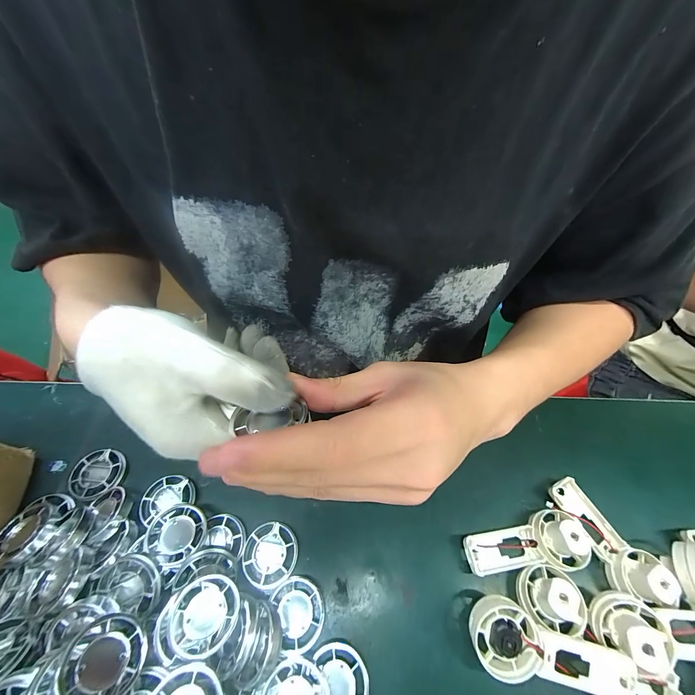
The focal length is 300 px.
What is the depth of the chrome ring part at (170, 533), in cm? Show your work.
Endpoints: (200, 508), (152, 559)
Real size ≈ 5.0 cm
Size in the image = √((200 - 152)² + (559 - 508)²) = 70 px
Depth = focal length × real size / size in the image = 300 × 5.0 / 70 = 21.4 cm
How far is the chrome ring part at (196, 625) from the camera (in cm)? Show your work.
Endpoints: (203, 575), (203, 661)
Real size ≈ 5.1 cm
Size in the image = 661 - 575 = 86 px
Depth = focal length × real size / size in the image = 300 × 5.1 / 86 = 17.8 cm
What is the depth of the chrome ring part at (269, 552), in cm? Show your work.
Endpoints: (269, 522), (269, 591)
Real size ≈ 5.1 cm
Size in the image = 591 - 522 = 69 px
Depth = focal length × real size / size in the image = 300 × 5.1 / 69 = 22.2 cm
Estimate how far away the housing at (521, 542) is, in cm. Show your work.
Endpoints: (463, 547), (592, 539)
Real size ≈ 9.6 cm
Size in the image = √((592 - 463)² + (547 - 539)²) = 129 px
Depth = focal length × real size / size in the image = 300 × 9.6 / 129 = 22.3 cm
